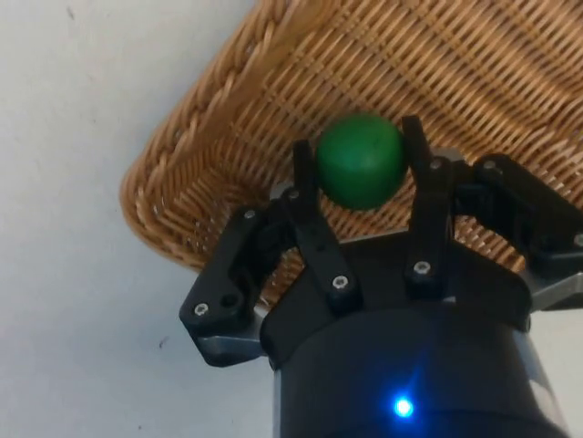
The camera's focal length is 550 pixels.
Question: Please report the distance between the lens and the spot at pixel column 49, row 163. (in cm) Answer in JSON.
Answer: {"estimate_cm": 31.8}

Question: Depth reading at the spot at pixel column 37, row 399 in cm? Answer in JSON.
Answer: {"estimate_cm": 47.6}

Question: From the camera's point of view, is the spot at pixel column 18, row 367 more than 80 cm away? Answer in JSON.
Answer: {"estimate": false}

Question: From this vantage point, how far off is the spot at pixel column 425, row 45 in cm? Answer in JSON.
Answer: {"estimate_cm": 26.9}

Question: Along the viewing direction, how far away is the spot at pixel column 87, row 265 in cm? Answer in JSON.
Answer: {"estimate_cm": 37.2}

Question: What's the camera's distance to the spot at pixel column 493, row 243 in cm? Answer in JSON.
Answer: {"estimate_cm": 31.4}

